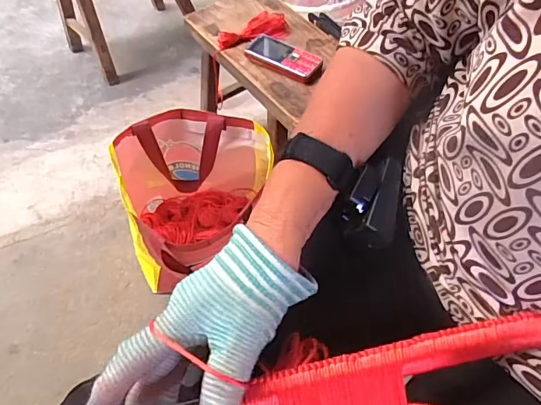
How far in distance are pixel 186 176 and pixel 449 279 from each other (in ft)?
1.757

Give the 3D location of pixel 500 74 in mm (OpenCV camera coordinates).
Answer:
(127, -71, 236)

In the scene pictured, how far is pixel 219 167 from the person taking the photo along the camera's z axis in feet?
2.814

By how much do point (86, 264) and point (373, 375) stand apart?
71.5cm

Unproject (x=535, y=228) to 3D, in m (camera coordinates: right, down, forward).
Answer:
(0.152, 0.015, 0.250)

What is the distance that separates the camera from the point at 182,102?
114.0 centimetres

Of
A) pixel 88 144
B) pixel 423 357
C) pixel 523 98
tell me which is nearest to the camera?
pixel 523 98

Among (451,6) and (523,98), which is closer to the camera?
(523,98)

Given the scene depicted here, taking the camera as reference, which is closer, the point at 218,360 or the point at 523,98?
the point at 523,98

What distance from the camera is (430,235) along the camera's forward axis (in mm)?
341

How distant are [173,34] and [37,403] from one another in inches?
37.16

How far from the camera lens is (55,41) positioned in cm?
126.2

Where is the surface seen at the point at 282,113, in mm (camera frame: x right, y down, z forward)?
(19, -137, 665)

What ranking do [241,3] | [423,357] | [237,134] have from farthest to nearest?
1. [241,3]
2. [237,134]
3. [423,357]

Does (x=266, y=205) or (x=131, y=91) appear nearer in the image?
(x=266, y=205)

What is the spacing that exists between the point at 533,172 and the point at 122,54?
1.224m

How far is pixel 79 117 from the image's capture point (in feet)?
3.616

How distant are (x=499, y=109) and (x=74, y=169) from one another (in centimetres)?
96.0

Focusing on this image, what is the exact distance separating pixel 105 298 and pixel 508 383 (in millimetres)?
707

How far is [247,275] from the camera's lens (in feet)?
0.928

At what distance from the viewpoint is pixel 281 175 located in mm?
323

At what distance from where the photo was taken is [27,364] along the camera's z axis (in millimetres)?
790

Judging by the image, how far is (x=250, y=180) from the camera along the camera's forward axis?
85.6 cm
